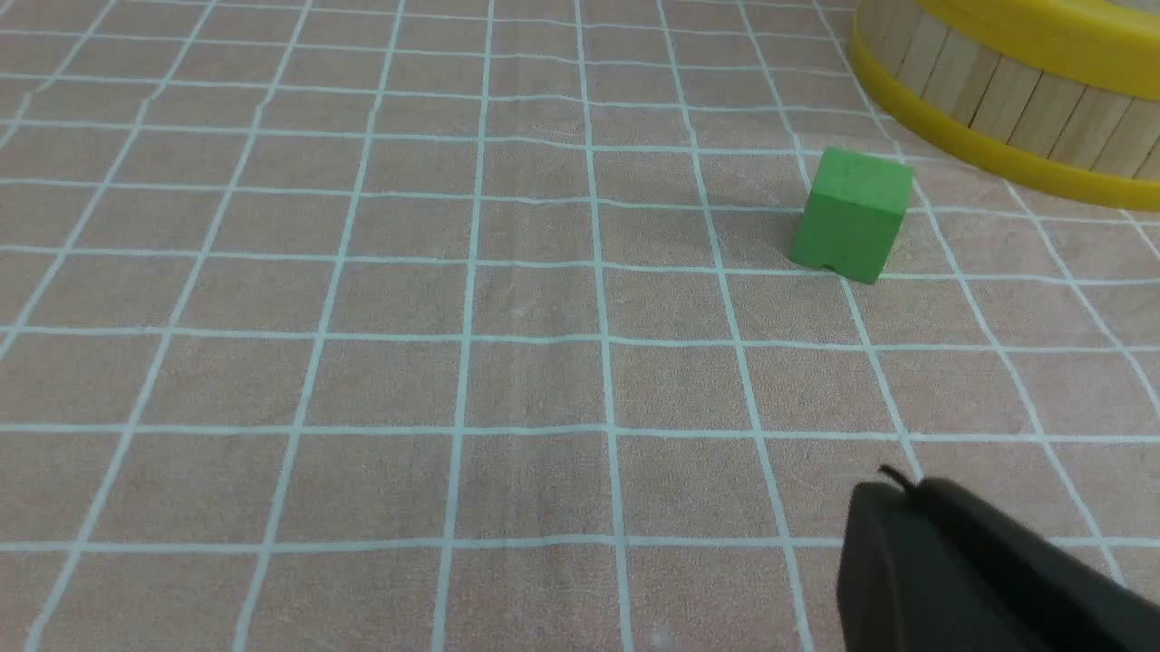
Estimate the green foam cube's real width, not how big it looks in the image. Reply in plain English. Something like 33 mm.
